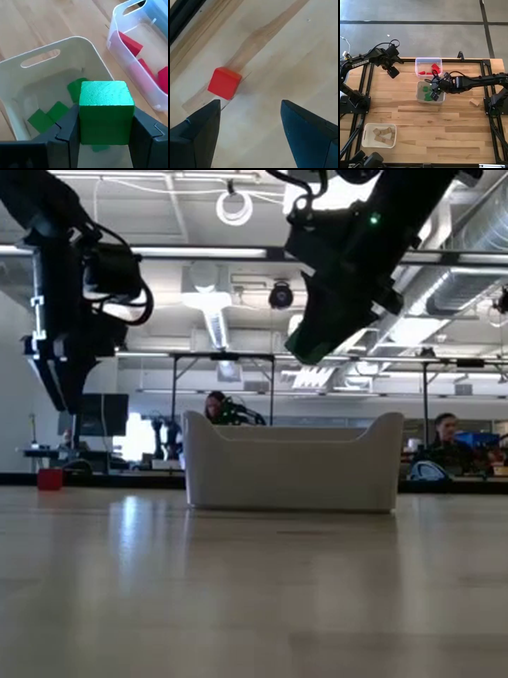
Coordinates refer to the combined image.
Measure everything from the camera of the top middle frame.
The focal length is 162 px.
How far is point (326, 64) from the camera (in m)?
0.19
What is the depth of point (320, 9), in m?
0.18
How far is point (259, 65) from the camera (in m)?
0.20
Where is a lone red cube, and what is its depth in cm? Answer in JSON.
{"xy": [224, 82], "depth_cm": 18.8}
